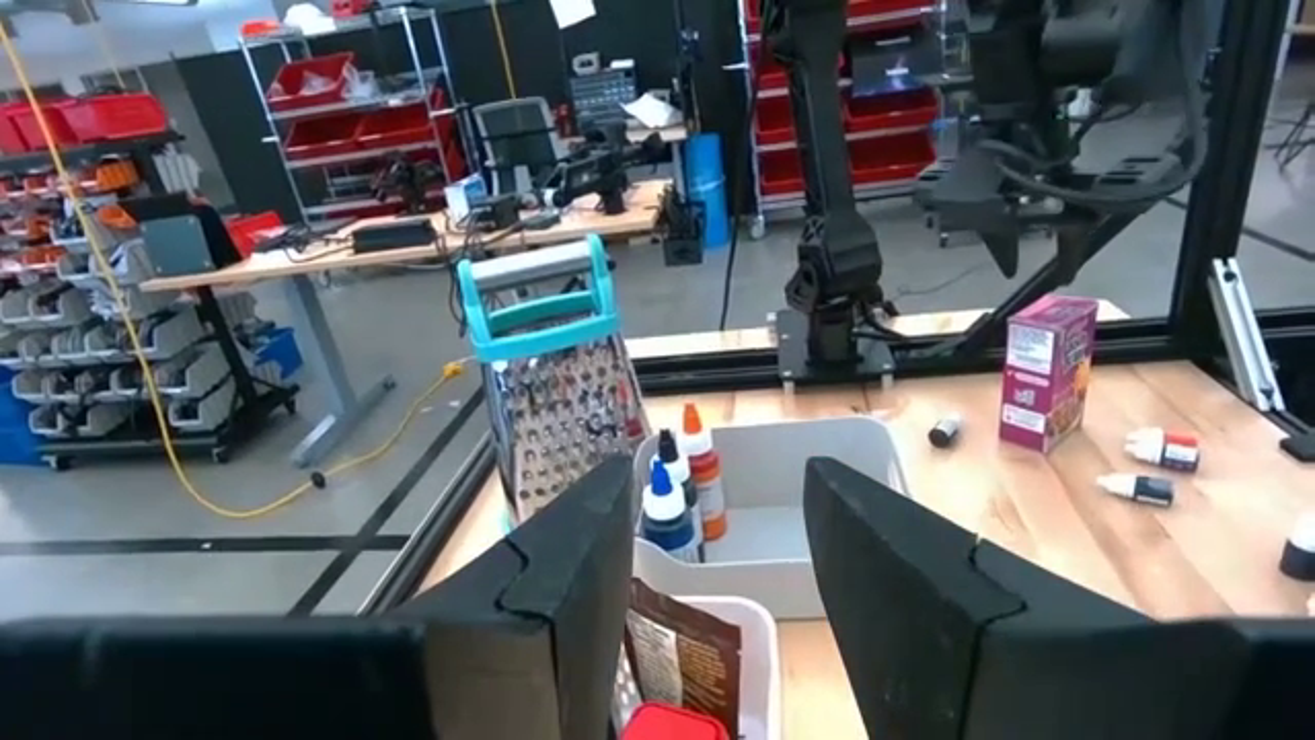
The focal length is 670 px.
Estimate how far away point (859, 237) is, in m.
0.69
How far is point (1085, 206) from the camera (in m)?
0.45
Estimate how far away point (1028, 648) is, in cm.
5.2
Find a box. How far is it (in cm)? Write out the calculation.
Pixel: (1053, 327)
Edges: (1039, 449), (1054, 297)
Span in pixels = √((1054 − 1039)² + (449 − 297)²) = 153 px
Physical span ≈ 13.2 cm
Depth = focal length × physical span / span in pixels = 670 × 13.2 / 153 = 57.8 cm
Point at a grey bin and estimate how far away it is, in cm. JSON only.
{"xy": [755, 568], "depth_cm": 43.5}
